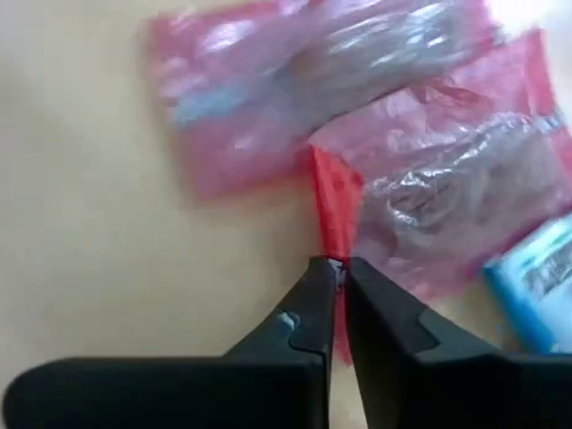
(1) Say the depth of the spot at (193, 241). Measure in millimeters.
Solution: Around 119mm.
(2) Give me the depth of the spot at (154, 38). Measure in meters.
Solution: About 0.12m.
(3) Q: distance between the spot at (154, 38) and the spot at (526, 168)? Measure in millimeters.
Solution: My estimate is 127mm.
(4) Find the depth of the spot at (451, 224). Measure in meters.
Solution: 0.12m.
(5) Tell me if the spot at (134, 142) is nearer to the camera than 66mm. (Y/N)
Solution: N
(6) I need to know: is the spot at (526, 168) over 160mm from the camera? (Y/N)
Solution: N
